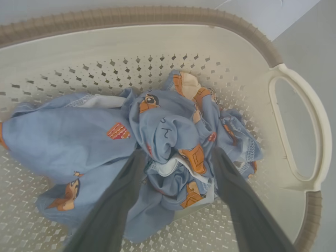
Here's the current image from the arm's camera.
The clothes located at (65, 140) to the point at (275, 179), how far?
~19.9 cm

When you look at this photo, can you tell me which of the two, the point at (179, 232) or the clothes located at (65, 140), is positioned farther away from the camera that took it?
It would be the point at (179, 232).

Calculate the distance from the point at (226, 33) to the point at (30, 23).
roughly 14.6 cm

How far into the scene is the point at (44, 136), counting from the camera?
Approximately 15.9 cm.

So how far away from us is the point at (275, 179) in this picture?
Roughly 15.9 cm.

Okay, how far behind the point at (322, 132) does the point at (226, 33) sit?
Roughly 2.8 cm farther from the camera.

how far apart the point at (179, 232) and the point at (17, 171)
~19.7 cm

Need depth of the point at (17, 171) from the camera.
It's roughly 18.2 cm from the lens.

